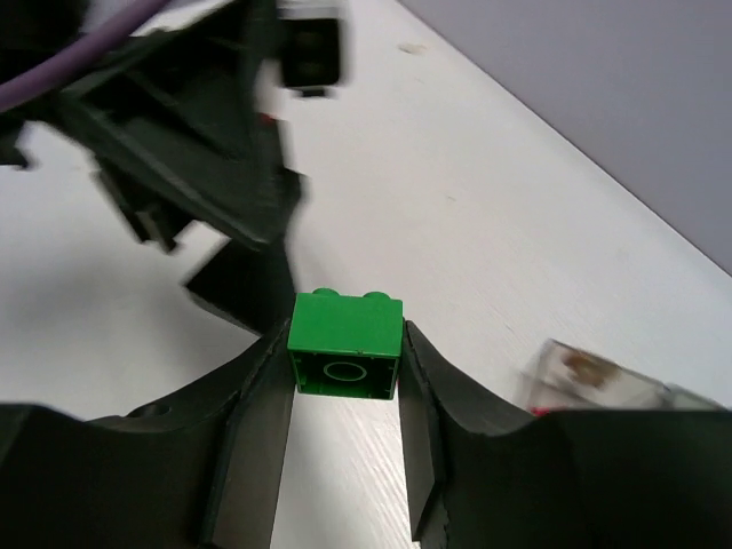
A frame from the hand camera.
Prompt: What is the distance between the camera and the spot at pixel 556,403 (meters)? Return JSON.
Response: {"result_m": 0.357}

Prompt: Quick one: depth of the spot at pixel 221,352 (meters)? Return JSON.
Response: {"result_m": 0.377}

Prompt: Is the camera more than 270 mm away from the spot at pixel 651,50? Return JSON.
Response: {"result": true}

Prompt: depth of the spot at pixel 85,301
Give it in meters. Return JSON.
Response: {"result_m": 0.402}

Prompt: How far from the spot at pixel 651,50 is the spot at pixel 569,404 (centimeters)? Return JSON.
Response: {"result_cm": 32.2}

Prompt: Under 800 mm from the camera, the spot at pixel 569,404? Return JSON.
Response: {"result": true}

